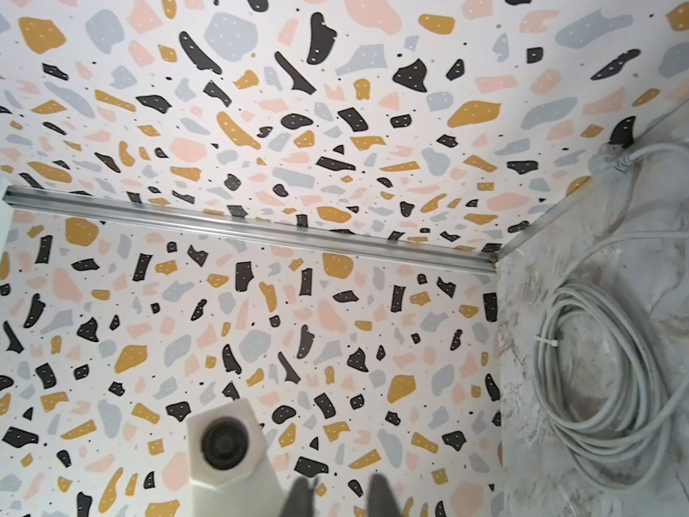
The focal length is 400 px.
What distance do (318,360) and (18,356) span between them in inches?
21.15

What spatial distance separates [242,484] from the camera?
6.72 inches

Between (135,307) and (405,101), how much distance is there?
23.62 inches

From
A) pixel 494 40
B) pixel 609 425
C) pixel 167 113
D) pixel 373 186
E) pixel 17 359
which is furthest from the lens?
pixel 17 359

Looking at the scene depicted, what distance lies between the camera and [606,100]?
17.56 inches

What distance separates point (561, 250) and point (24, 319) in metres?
0.915

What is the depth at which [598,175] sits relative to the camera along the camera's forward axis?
1.634ft

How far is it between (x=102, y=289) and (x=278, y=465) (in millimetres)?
448

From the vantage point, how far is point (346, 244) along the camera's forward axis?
810mm

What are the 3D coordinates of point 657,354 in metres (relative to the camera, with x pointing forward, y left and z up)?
(0.399, -0.308, -0.088)

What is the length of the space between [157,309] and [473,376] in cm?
61.5

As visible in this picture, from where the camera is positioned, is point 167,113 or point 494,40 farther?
point 167,113

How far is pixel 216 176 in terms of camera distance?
669 mm

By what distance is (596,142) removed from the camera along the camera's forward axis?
0.506m

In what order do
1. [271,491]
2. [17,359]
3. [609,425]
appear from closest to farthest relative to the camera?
[271,491], [609,425], [17,359]

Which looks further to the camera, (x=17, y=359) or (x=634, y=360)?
(x=17, y=359)

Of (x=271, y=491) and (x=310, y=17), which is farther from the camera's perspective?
(x=310, y=17)

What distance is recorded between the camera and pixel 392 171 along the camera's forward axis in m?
0.605

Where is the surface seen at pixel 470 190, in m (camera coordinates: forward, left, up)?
(0.630, -0.195, 0.098)

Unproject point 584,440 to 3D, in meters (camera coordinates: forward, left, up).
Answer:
(0.448, -0.267, -0.188)

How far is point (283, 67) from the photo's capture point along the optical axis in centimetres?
45.5

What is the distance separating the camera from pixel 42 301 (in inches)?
29.28

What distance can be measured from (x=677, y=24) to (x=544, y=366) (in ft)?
1.259
